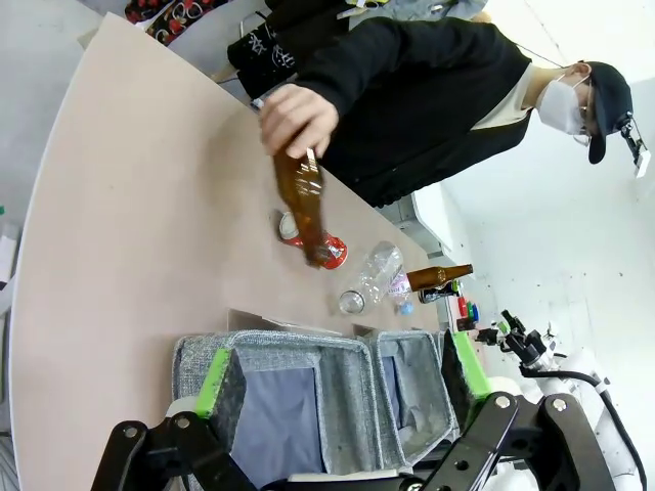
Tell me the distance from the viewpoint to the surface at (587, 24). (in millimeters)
The surface at (587, 24) lies at roughly 2530 millimeters from the camera.
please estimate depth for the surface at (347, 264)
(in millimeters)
Along the camera's viewing axis, the surface at (347, 264) is 710 millimeters out.
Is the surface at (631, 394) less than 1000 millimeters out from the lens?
no
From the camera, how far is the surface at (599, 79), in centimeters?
The depth of the surface at (599, 79) is 58 centimeters.
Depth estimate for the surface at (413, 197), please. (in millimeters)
The surface at (413, 197) appears at a camera distance of 1406 millimeters.
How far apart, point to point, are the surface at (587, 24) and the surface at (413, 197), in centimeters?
Between the surface at (587, 24) and the surface at (413, 197), the distance is 326 centimeters.
